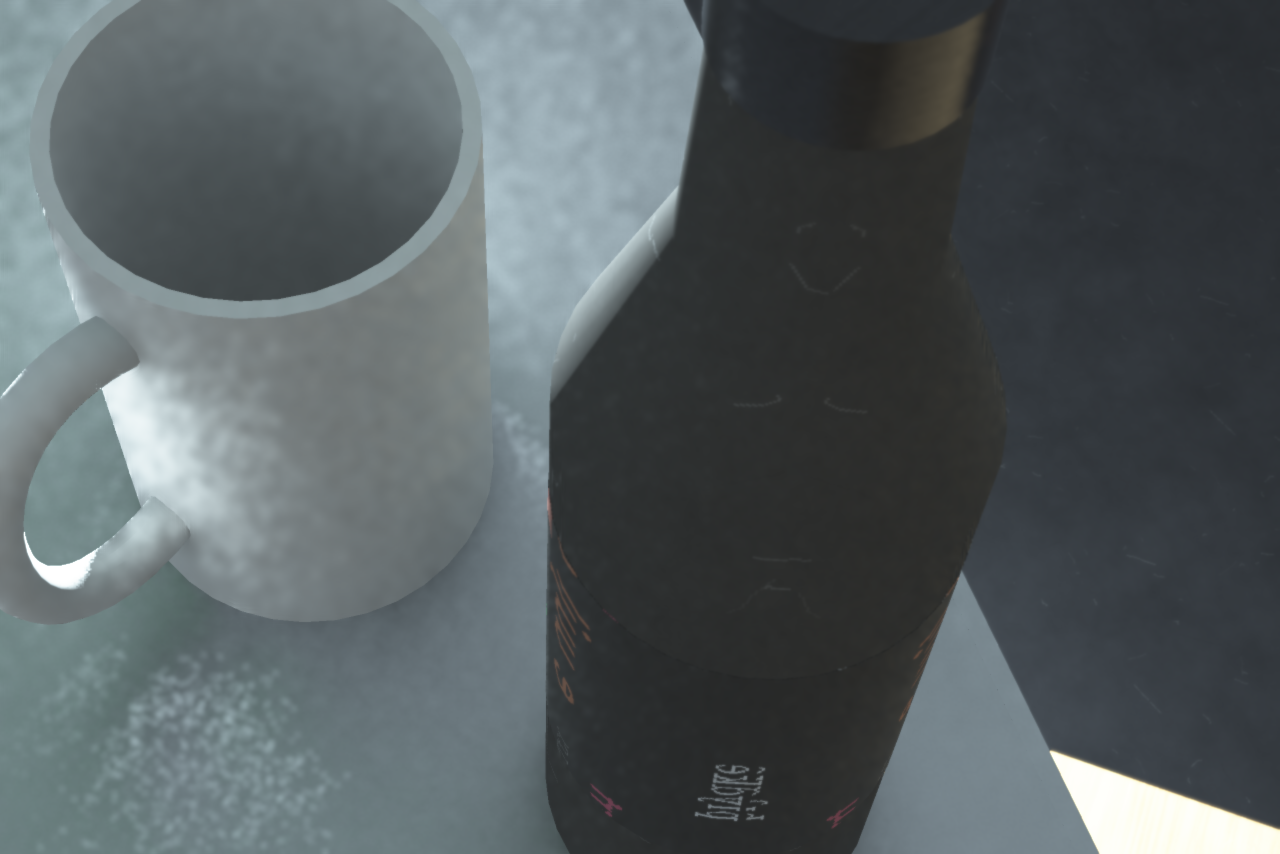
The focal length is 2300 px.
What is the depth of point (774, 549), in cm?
28.0
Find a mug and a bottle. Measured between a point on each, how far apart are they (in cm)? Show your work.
Mug: pixel (262, 400), depth ~ 35.9 cm
Bottle: pixel (772, 441), depth ~ 26.9 cm
Difference in the image plane ~ 7.5 cm
Depth difference = 35.9 - 26.9 = 9.0 cm
Total distance = sqrt(difference in the image plane**2 + depth difference**2) = sqrt(7.5**2 + 9.0**2) = 11.7 cm
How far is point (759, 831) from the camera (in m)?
0.361
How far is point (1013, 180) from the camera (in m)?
1.908
